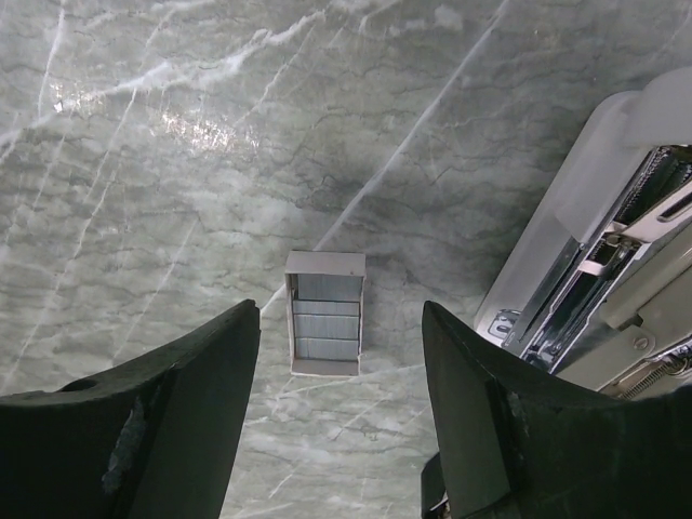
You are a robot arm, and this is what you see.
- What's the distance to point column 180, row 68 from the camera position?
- 13.3 cm.
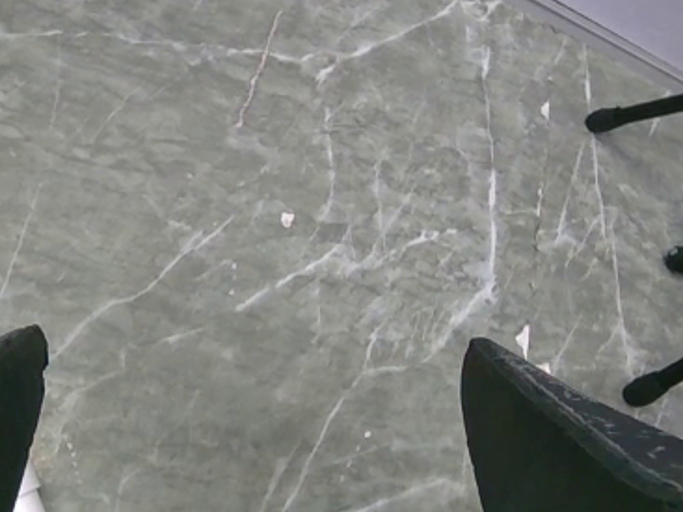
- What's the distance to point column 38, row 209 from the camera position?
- 37.9 cm.
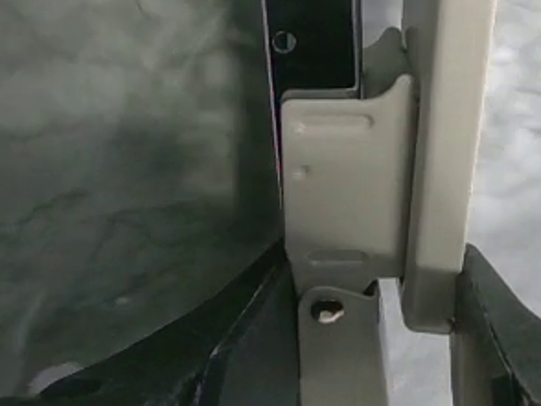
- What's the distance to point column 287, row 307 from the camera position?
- 12.8 cm.
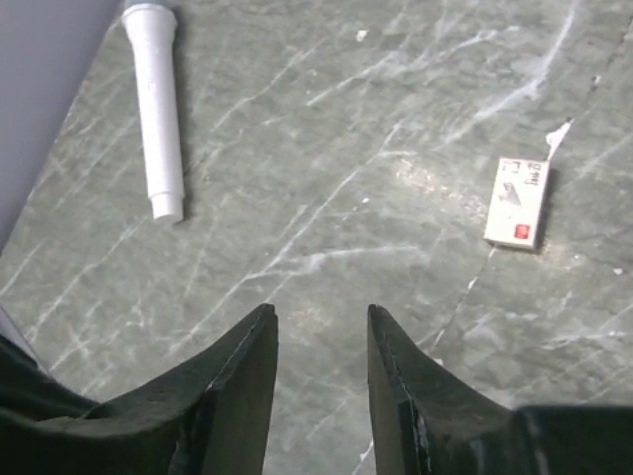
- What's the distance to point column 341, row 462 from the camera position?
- 36.2 cm.
